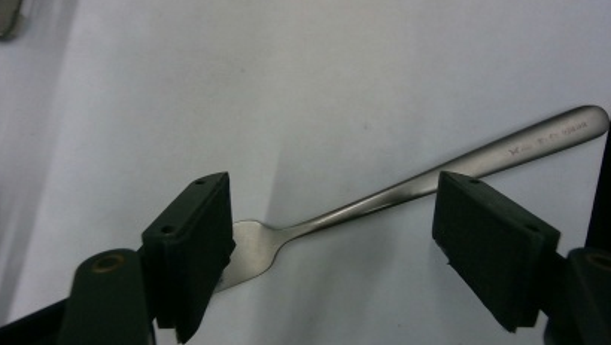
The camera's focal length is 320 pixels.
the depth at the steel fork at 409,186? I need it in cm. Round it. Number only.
12
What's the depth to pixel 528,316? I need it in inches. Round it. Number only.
3
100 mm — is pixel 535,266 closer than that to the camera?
Yep.
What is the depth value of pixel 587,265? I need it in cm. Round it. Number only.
6
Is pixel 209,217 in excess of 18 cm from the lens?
Nope.
